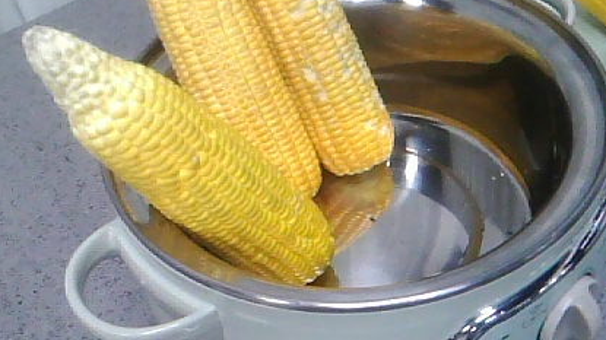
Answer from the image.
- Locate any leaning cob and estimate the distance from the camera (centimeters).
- (183, 156), 27.7cm
